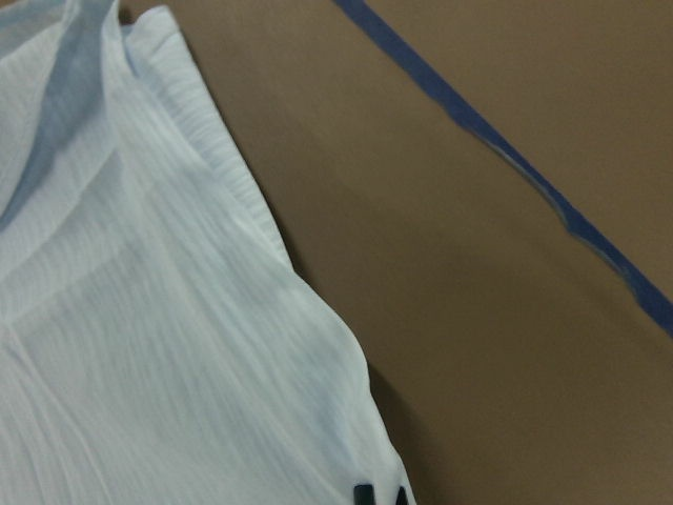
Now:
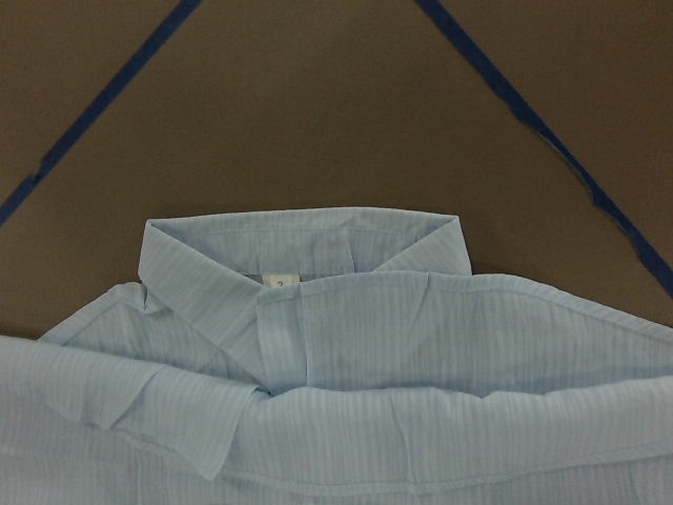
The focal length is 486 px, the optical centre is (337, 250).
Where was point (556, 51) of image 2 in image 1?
[501, 38]
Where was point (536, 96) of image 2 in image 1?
[480, 94]
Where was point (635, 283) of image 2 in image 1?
[640, 341]
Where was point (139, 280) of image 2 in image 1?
out of view
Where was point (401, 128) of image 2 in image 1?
[308, 142]
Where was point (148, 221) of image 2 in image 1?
out of view
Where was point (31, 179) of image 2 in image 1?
out of view
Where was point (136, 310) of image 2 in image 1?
out of view
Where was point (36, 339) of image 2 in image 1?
out of view
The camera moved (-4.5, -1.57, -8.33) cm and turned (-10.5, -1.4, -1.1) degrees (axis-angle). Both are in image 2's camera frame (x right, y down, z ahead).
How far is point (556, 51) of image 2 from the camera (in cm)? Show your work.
In image 1: (501, 38)
Lens distortion: small
With the camera's turn undone = (501, 38) rotated by (10.5, 1.4, 1.1) degrees = (538, -77)
Disparity in y = -77 - 51 = -128 px
Pixels from centre = -77 - 250 = -327 px
Depth = (focal length * move down - pixels from centre * move ahead) / disparity = (486 * (-1.57) - (-327) * (-8.33)) / (-128) = (-763.02 - 2723.91) / (-128) = -3486.93 / (-128) = 27.2 cm
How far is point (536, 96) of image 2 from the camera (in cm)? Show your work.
In image 1: (480, 94)
Lens distortion: small
With the camera's turn undone = (480, 94) rotated by (10.5, 1.4, 1.1) degrees = (509, -10)
Disparity in y = -10 - 96 = -106 px
Pixels from centre = -10 - 250 = -260 px
Depth = (focal length * move down - pixels from centre * move ahead) / disparity = (486 * (-1.57) - (-260) * (-8.33)) / (-106) = (-763.02 - 2165.8) / (-106) = -2928.82 / (-106) = 27.6 cm
